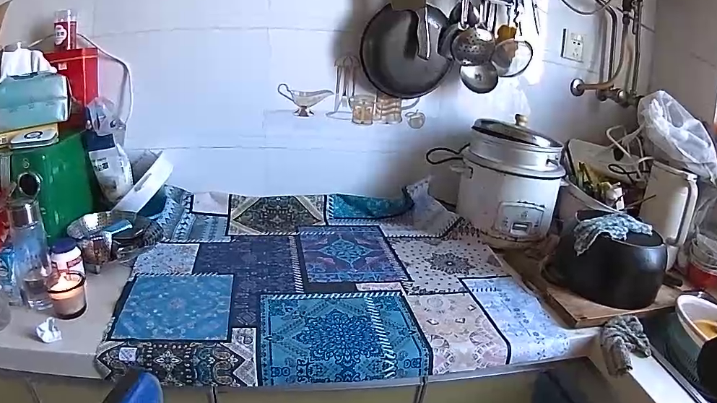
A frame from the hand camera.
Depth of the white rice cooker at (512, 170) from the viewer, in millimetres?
Roughly 897 mm.

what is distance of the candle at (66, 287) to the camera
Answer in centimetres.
Estimated at 61.7 cm.

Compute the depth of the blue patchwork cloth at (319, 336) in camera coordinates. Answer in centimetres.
Roughly 66.4 cm.

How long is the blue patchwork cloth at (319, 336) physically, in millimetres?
It's about 249 mm long.

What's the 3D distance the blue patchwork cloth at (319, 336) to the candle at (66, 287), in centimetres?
About 42.2 cm, straight-line.

